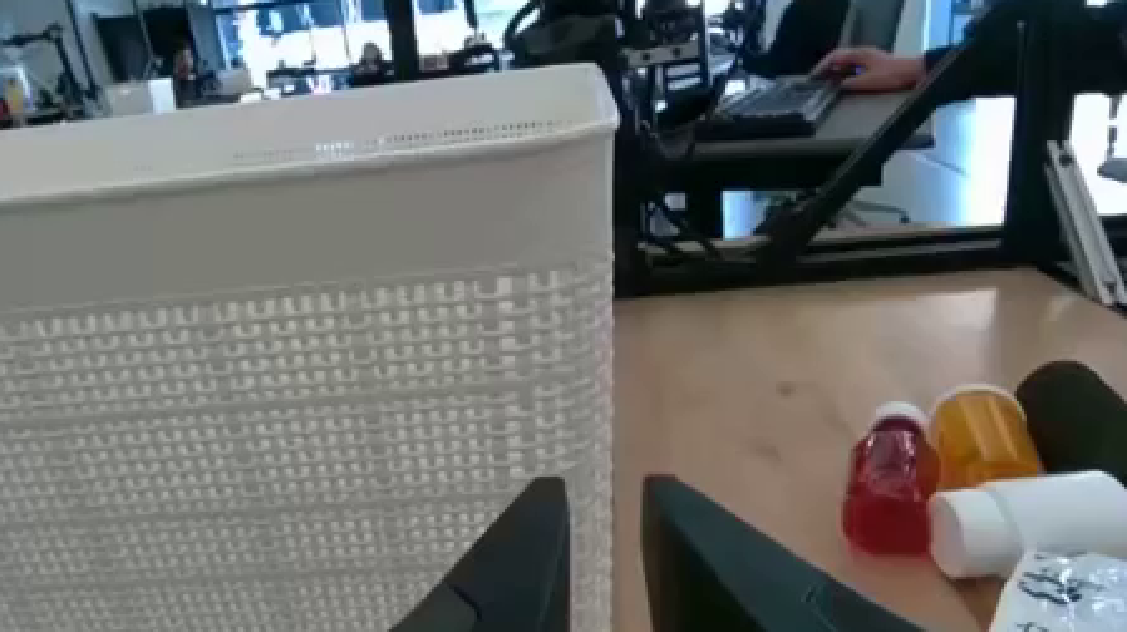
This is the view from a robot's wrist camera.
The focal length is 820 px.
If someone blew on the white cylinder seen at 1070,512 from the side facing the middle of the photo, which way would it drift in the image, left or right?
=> right
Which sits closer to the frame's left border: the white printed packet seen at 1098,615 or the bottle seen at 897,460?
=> the bottle
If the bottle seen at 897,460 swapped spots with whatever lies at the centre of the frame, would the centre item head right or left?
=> right
